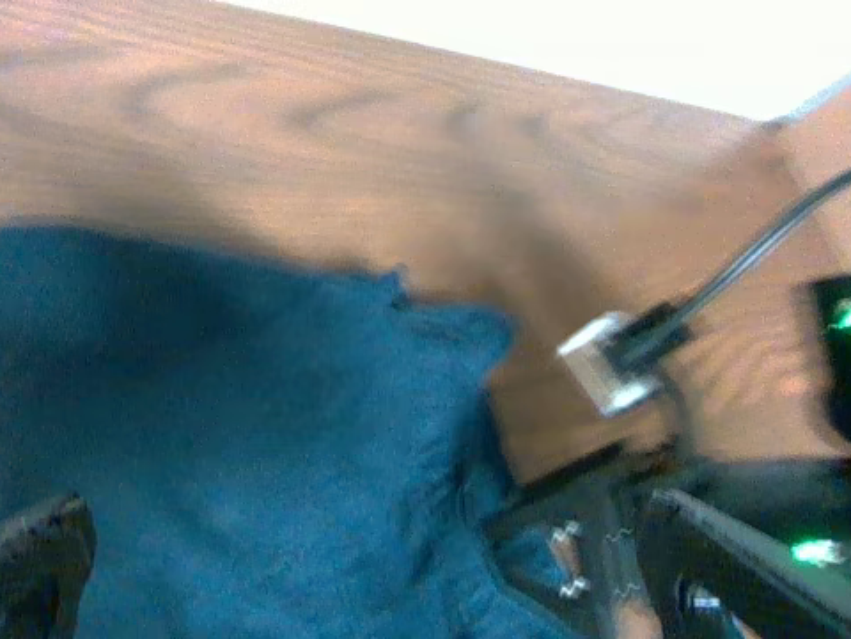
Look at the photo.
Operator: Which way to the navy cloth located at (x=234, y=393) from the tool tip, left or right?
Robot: left
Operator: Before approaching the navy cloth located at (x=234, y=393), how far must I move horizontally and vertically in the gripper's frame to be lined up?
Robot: left 6.8 centimetres, down 9.1 centimetres
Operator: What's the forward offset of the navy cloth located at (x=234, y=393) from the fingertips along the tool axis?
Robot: around 17.7 centimetres
